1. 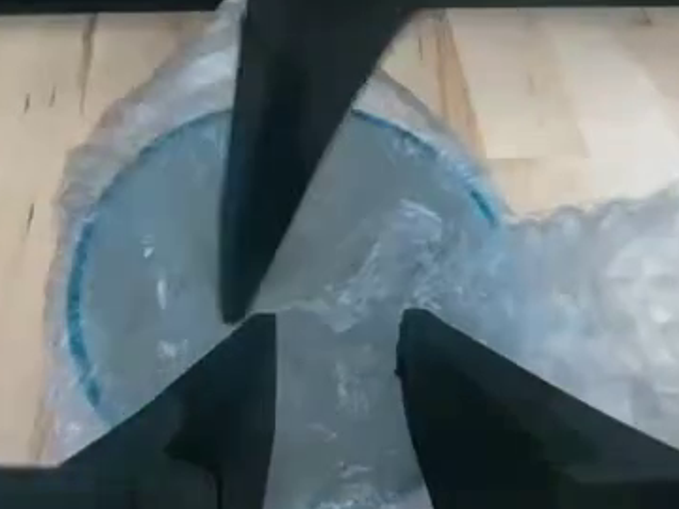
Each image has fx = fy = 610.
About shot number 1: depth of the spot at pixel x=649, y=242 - 25.7cm.
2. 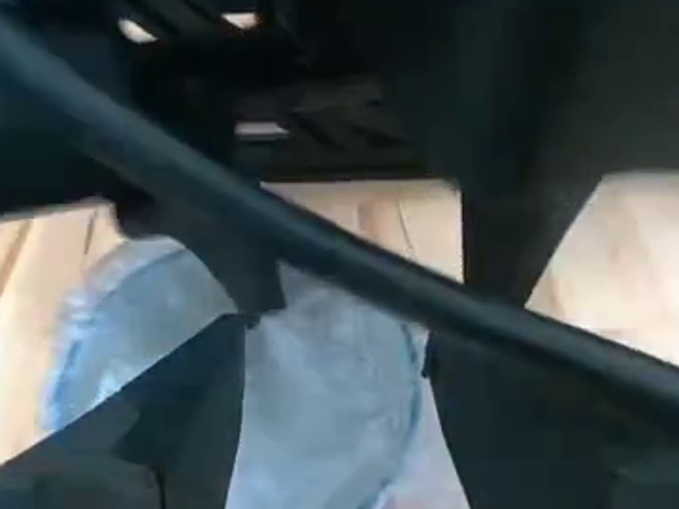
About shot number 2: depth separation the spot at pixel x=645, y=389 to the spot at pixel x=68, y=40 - 2.0cm.
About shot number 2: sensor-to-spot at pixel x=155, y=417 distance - 6.5cm.
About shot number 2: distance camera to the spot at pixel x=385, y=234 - 29.9cm.
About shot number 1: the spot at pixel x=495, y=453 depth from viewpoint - 7.3cm.
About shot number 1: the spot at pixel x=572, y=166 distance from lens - 27.2cm.
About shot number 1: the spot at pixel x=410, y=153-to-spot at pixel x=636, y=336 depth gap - 10.9cm.
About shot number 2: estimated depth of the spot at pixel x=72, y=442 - 5.9cm.
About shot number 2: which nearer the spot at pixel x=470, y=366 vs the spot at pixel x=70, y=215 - The spot at pixel x=470, y=366.
